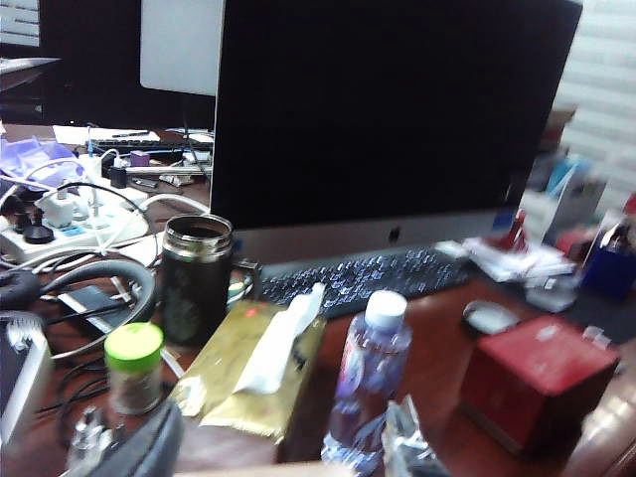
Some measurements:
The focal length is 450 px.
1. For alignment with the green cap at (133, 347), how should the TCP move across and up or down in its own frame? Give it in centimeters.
17.9cm to the left and 23.7cm down
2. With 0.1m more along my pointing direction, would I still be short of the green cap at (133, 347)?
yes
